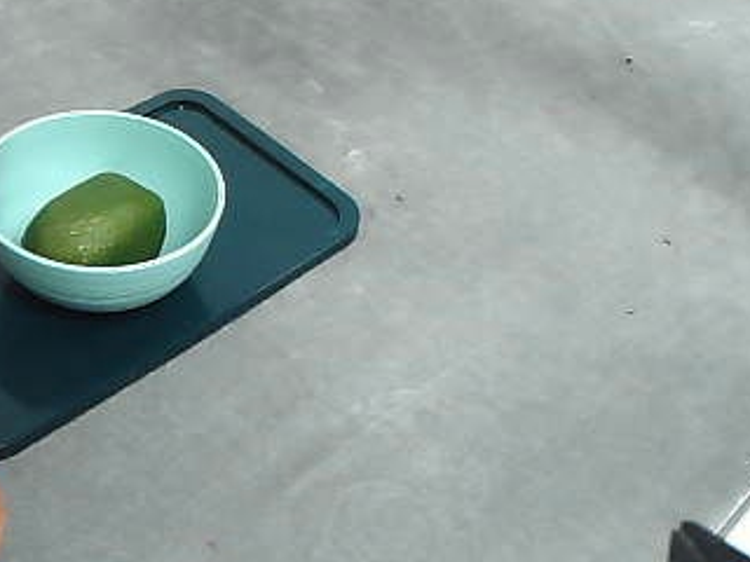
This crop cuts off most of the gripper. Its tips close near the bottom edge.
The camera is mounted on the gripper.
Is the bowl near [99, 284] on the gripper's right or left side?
From what I can see, left.

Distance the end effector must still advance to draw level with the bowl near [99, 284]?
Roughly 36.1 centimetres.

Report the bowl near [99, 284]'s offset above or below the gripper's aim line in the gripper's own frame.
Move 9.4 centimetres down.

